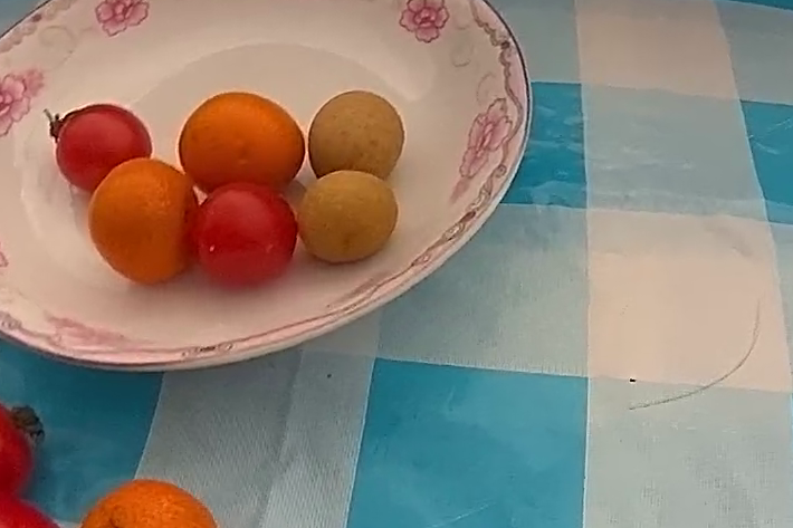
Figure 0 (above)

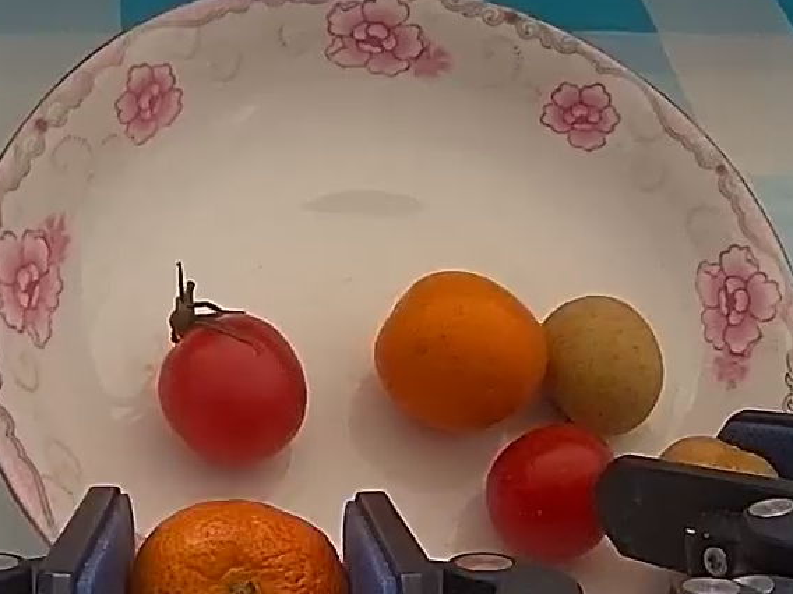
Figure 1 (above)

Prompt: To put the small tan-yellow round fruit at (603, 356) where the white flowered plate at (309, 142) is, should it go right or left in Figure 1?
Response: left

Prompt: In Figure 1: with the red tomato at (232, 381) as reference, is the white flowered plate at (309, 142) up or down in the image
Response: up

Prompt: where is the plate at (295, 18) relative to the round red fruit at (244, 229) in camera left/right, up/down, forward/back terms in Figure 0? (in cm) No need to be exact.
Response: right: 1 / up: 9 / forward: 6

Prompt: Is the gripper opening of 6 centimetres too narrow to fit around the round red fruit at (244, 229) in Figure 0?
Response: no

